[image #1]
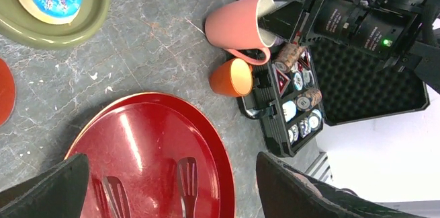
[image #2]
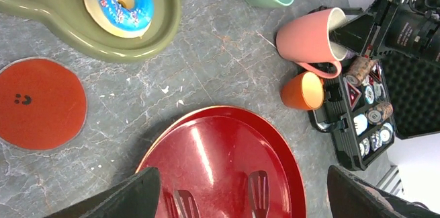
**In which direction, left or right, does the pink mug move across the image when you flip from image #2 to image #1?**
Left.

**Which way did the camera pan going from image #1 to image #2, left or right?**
Left.

